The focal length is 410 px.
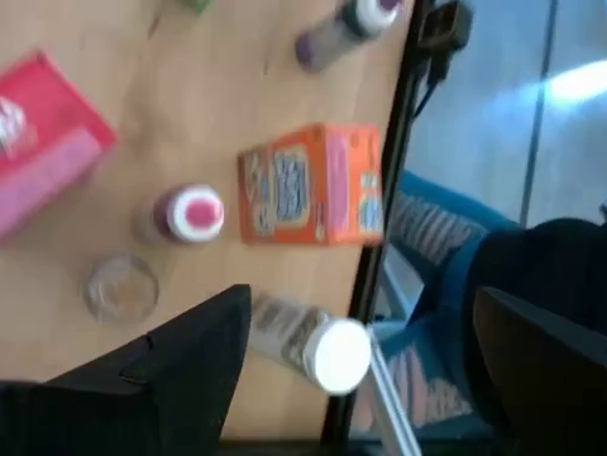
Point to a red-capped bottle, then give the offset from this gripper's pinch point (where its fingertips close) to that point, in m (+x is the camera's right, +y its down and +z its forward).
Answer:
(186, 217), offset (-0.075, -0.026, 0.103)

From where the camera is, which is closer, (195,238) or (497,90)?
(195,238)

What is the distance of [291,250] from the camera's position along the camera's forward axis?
0.359m

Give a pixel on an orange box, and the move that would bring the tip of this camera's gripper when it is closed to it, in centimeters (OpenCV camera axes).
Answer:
(314, 184), offset (-0.9, -4.6, 13.1)

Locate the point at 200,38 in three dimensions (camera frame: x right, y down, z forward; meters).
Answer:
(-0.078, -0.144, 0.317)

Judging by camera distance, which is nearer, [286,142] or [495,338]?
[495,338]

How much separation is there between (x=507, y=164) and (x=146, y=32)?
2.093 meters

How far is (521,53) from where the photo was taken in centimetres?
211.0

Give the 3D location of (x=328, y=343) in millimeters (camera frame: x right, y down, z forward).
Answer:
(15, 70, 248)

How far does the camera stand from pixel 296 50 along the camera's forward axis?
1.181 ft

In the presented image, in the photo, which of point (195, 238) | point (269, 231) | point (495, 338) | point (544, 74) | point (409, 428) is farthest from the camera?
point (544, 74)

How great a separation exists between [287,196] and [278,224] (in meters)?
0.023

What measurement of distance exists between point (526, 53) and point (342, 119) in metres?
2.265

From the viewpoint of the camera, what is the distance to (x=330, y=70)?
1.255ft

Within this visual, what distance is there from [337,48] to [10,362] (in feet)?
1.023

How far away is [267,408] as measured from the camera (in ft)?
1.131

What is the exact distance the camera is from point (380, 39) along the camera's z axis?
41.7 centimetres

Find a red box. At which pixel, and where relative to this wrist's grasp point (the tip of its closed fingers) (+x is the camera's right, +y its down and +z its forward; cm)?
(4,151), offset (-12.3, -4.8, 4.3)

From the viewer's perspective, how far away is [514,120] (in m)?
2.070

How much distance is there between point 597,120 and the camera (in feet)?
8.542

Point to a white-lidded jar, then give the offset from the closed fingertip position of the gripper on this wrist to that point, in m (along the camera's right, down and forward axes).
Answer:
[314,345], offset (-0.009, 0.051, 0.139)
